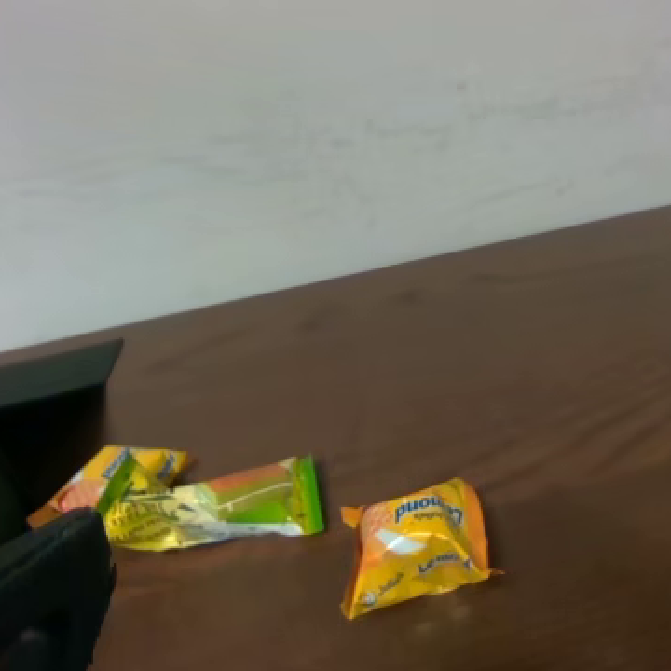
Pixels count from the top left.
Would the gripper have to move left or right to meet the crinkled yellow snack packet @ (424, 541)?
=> right
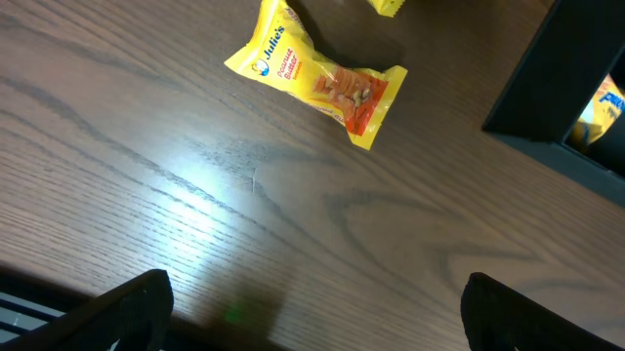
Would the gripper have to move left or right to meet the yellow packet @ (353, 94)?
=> right
